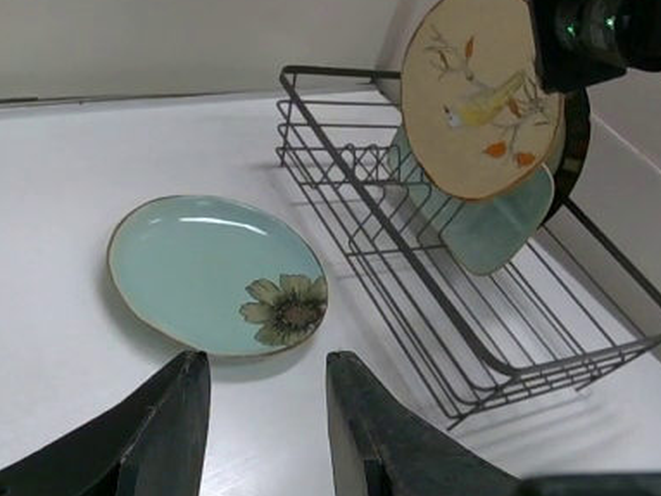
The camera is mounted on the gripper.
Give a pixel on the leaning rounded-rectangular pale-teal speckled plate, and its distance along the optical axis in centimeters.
(491, 232), 69.4cm
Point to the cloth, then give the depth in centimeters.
Not in frame.
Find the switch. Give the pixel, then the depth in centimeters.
Not found.
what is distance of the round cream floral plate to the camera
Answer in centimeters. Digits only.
64.5
